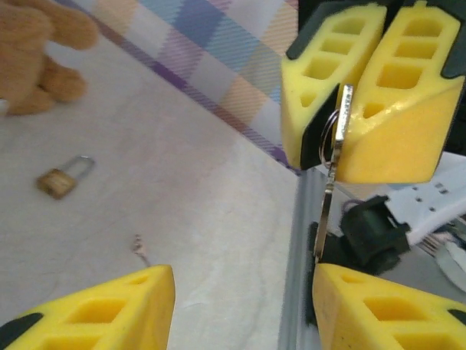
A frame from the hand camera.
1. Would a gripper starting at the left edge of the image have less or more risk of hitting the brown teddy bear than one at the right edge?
More.
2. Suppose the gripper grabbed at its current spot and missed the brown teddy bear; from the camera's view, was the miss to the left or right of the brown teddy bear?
Right.
